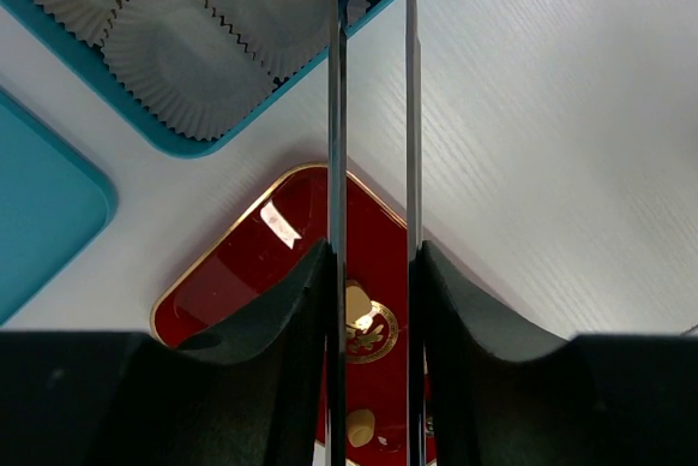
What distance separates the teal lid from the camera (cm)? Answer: about 27.4 centimetres
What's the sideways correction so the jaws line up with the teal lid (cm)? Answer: 18.9 centimetres left
